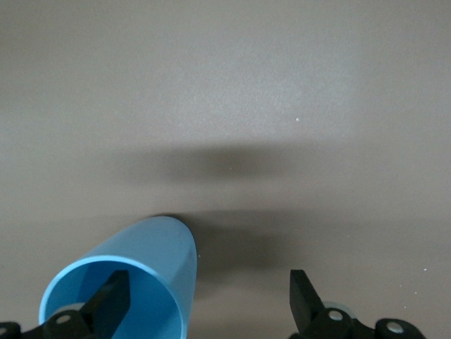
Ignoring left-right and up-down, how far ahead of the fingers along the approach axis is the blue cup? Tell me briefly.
Looks like 0.010 m.

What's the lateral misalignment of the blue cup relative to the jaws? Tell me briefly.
Around 0.035 m left.

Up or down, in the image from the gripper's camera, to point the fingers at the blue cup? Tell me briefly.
Up, as the camera sees it.

